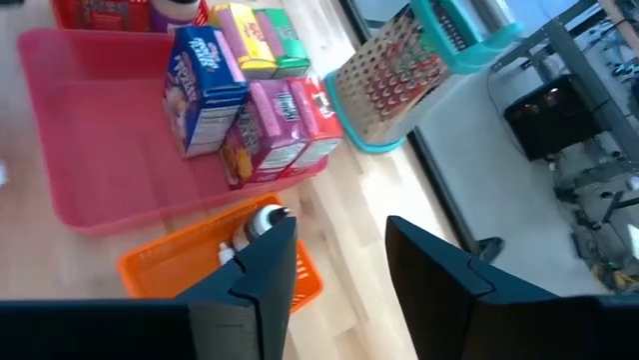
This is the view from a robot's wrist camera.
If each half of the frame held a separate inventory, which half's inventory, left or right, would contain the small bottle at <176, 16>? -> Left.
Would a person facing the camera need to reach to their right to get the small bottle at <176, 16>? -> Yes.
